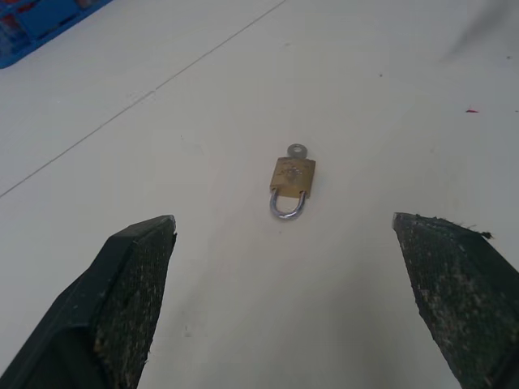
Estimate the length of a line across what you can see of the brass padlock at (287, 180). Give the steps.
Actual span ≈ 2.3 cm
Endpoints: (273, 177), (311, 186)
Apparent span = √((311 - 273)² + (186 - 177)²) = 39 px
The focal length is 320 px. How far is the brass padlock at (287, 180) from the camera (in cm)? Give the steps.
Distance from the camera = focal length × actual span / apparent span = 320 × 2.3 / 39 = 18.9 cm
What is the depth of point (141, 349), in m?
0.074
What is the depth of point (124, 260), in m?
0.067
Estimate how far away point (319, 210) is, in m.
0.180
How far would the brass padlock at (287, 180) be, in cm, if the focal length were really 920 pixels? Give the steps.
Distance from the camera = focal length × actual span / apparent span = 920 × 2.3 / 39 = 54.3 cm
